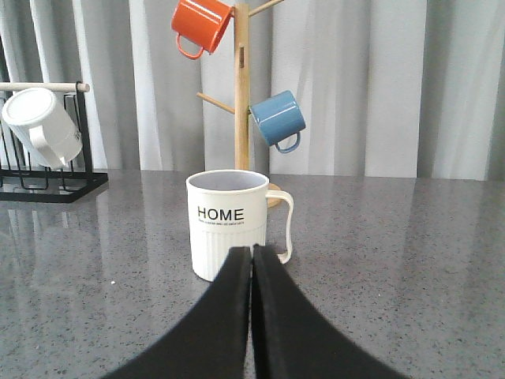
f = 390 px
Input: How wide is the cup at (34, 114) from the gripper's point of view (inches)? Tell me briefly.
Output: Best guess: 3.0 inches.
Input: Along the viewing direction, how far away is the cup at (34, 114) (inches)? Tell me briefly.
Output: 21.8 inches or so.
